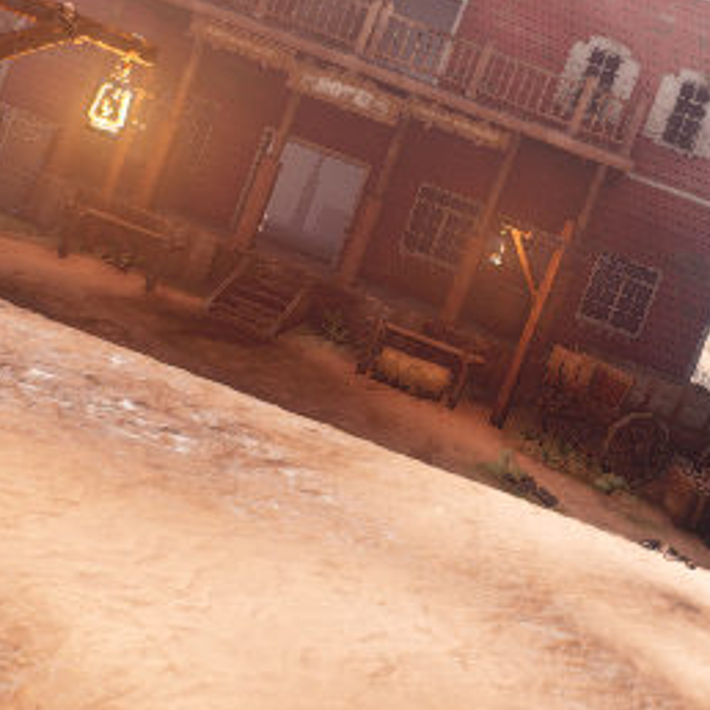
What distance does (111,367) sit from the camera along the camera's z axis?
9.84m

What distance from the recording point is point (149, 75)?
15530mm

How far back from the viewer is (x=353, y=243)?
16.0 metres

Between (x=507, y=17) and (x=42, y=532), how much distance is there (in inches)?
597

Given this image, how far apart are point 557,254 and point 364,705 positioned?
30.6 ft

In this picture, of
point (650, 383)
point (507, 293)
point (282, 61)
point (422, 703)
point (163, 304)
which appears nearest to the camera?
point (422, 703)

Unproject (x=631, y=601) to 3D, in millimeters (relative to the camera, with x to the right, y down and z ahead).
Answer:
(2571, 2240, 8014)

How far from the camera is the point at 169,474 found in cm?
746

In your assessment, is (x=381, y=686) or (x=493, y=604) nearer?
(x=381, y=686)

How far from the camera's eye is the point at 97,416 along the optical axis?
820 cm

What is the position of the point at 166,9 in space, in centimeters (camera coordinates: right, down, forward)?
(-352, -670, 1720)

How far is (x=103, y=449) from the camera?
749 cm

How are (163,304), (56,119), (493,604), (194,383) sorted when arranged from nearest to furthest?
(493,604) → (194,383) → (163,304) → (56,119)

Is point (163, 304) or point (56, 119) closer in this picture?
point (163, 304)

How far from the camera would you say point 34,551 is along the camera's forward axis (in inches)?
220

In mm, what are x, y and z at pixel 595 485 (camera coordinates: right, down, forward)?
(3308, 1744, 11773)

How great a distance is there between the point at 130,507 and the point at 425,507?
3.10 meters

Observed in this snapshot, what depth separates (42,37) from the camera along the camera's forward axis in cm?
590

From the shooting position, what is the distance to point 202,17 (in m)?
15.6

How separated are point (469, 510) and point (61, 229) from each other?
1066 centimetres

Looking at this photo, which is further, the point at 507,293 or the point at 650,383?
the point at 507,293

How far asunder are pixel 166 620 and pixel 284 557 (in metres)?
1.44

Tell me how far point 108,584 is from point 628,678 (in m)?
3.67
